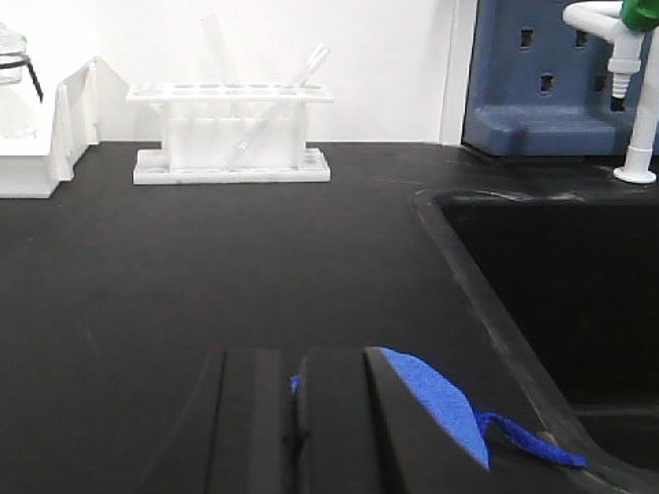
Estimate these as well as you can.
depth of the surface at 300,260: 594 mm
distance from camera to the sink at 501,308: 532 mm
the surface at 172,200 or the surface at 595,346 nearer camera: the surface at 172,200
